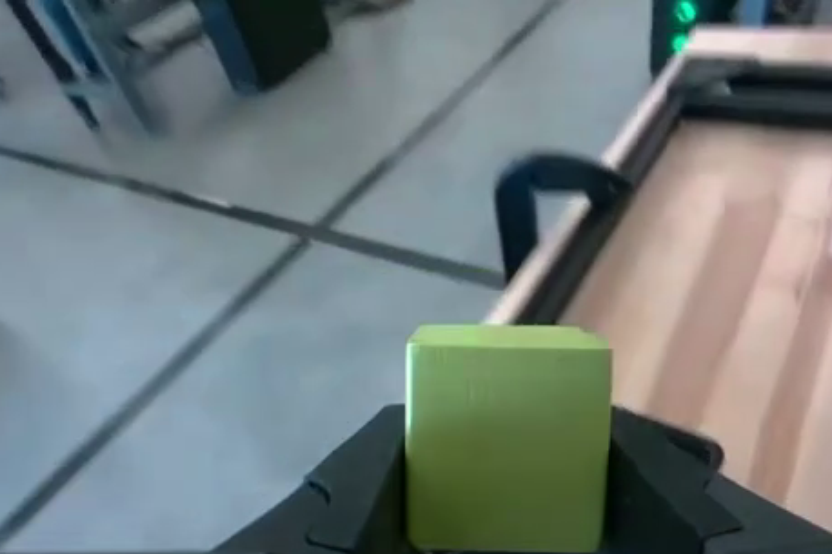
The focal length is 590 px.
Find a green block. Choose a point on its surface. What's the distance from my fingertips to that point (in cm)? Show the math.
Where the fingertips would meet: at (492, 435), depth: about 11.0 cm
Green block: at (509, 384), depth: about 8.4 cm
Ahead = object depth - fingertip depth = 8.4 - 11.0 = -2.6 cm
Right of the fingertips: about 0.0 cm
Down from the fingertips: about -1.2 cm
Total distance = sqrt(ahead^2 + right^2 + down^2) = sqrt((-2.6)^2 + 0.0^2 + (-1.2)^2) = 2.9 cm
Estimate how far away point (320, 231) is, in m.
2.17
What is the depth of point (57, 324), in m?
2.12
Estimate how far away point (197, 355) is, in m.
1.83
